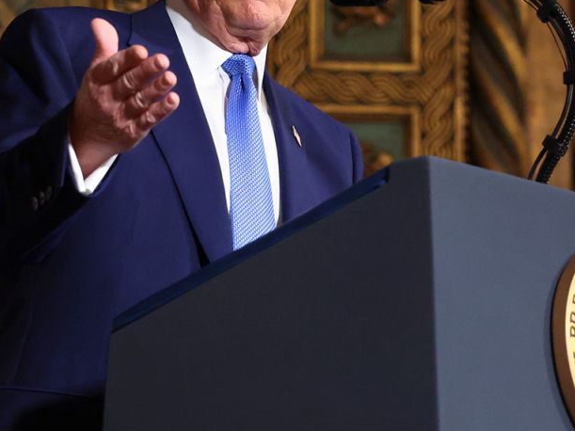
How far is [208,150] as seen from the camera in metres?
4.20

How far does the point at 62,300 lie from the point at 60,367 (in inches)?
4.0

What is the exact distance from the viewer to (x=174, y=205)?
4090 mm

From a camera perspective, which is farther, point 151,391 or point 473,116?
point 473,116

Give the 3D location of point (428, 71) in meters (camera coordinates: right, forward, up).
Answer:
(0.47, 11.08, 0.47)

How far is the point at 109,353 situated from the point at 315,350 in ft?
1.61

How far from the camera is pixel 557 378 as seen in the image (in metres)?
3.08

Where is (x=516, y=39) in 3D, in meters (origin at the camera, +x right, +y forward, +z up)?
(0.75, 11.04, 0.58)

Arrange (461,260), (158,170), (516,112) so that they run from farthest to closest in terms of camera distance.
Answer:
(516,112), (158,170), (461,260)

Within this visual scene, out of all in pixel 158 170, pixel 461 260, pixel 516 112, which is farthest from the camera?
pixel 516 112

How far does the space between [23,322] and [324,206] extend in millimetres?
896

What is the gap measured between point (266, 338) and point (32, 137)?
0.65 m

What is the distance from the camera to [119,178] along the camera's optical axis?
4077 millimetres

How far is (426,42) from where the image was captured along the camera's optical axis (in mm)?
11121

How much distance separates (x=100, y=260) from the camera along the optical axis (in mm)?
3990

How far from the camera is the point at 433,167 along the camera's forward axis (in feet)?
9.83

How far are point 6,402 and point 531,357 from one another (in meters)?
1.00

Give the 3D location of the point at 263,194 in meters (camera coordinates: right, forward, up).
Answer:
(-0.03, 4.30, 0.03)

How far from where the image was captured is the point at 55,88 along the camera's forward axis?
13.9 ft

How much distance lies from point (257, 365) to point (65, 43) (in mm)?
1281

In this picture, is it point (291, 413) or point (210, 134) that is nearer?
point (291, 413)

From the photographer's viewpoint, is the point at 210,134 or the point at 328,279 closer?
the point at 328,279

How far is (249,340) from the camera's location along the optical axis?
10.6 ft
